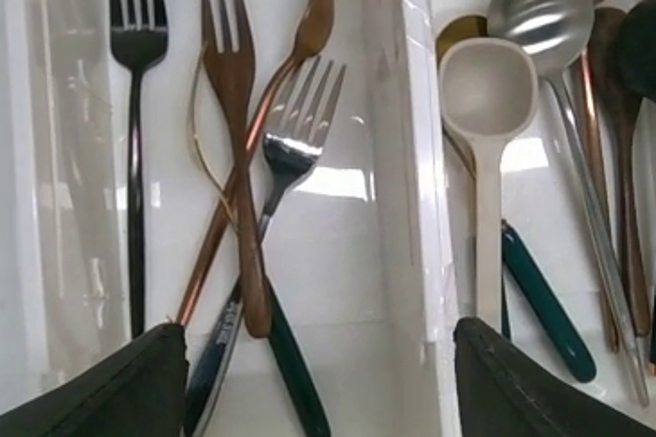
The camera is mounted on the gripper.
<question>Compute the distance between the fingertips and the silver spoon @ [543, 4].</question>
<answer>22.5 centimeters</answer>
<question>How far in front of the end effector tip, along its axis, is the copper-brown fork @ [227, 54]?</question>
<answer>19.6 centimeters</answer>
<question>How far must the jaws travel forward to reach the level of the copper spoon @ [619, 99]?</question>
<answer>18.8 centimeters</answer>
<question>Should the TCP slide left or right to align with the copper spoon @ [619, 99]?</question>
<answer>right</answer>
<question>How far sideways must you move the gripper to be aligned with the copper-brown fork @ [227, 54]?</question>
<answer>4.8 centimeters left</answer>
